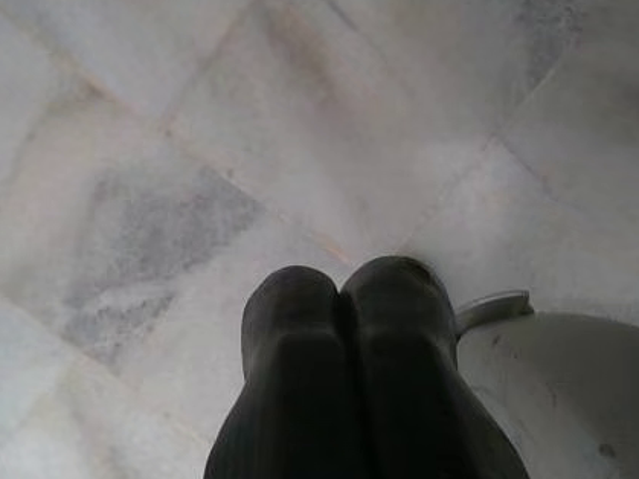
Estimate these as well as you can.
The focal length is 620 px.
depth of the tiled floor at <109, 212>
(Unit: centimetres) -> 64.4 cm
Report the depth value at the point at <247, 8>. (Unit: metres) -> 0.623 m
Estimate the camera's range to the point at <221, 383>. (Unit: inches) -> 25.4 in
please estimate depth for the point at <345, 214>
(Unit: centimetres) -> 62.3 cm
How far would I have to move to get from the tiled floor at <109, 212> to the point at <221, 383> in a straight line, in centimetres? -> 21.4 cm
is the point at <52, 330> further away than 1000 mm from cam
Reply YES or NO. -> NO
